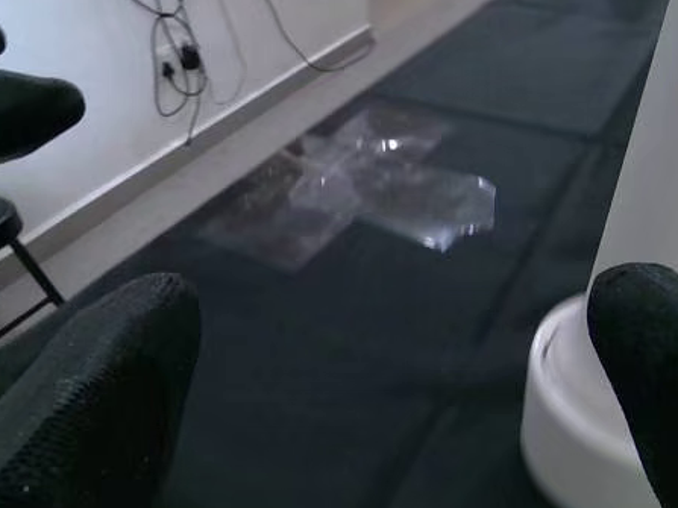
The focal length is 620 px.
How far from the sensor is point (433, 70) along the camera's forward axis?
36.5 centimetres

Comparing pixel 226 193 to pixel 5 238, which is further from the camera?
pixel 5 238

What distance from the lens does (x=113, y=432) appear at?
69 mm

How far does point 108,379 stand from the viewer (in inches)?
2.74

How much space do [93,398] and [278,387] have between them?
0.125 m

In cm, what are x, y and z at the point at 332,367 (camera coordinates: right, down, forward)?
(-0.2, 3.5, 19.3)

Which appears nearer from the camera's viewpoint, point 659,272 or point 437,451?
point 659,272

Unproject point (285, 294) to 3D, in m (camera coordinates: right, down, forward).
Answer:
(-0.019, 0.015, 0.221)

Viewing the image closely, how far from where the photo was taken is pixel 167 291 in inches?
3.54

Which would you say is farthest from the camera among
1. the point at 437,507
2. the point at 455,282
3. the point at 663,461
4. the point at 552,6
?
the point at 552,6

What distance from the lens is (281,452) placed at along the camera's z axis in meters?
0.171

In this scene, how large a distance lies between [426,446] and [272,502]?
0.142 ft

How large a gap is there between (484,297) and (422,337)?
2.8 centimetres

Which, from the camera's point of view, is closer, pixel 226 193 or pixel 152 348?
pixel 152 348

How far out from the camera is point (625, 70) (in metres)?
0.338

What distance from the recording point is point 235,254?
24.3 centimetres

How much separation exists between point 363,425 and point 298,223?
104mm

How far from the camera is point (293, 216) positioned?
0.856 ft

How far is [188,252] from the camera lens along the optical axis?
0.246 metres

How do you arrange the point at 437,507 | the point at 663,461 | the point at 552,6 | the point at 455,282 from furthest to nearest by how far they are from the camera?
the point at 552,6 → the point at 455,282 → the point at 437,507 → the point at 663,461

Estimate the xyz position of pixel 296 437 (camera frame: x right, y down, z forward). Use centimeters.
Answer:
(-1.2, 5.1, 17.5)

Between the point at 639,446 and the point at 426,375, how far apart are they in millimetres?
104
